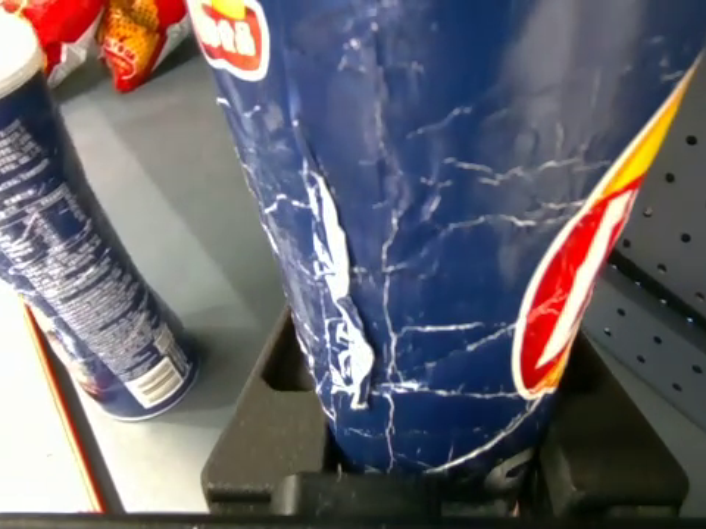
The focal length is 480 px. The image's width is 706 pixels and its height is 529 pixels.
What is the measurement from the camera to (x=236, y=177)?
0.41 m

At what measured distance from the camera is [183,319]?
1.015ft

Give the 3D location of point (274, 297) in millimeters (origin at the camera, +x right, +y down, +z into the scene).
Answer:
(-51, 21, 318)

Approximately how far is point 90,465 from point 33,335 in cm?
11.4

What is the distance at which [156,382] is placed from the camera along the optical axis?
0.27 meters

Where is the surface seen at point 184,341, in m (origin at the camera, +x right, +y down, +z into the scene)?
(-0.098, 0.045, 0.288)

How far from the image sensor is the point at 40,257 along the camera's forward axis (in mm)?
198

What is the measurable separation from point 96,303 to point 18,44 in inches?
4.25

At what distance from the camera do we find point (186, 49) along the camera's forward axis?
57.2 centimetres

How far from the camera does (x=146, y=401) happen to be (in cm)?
27.6

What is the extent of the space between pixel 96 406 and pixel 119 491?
0.191ft

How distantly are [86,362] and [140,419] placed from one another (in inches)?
2.18

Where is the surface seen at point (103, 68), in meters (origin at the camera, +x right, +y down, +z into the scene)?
(-0.275, -0.217, 0.543)

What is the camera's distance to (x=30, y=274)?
20.0cm

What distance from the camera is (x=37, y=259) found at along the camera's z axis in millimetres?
198

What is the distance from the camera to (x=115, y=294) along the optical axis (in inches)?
9.13
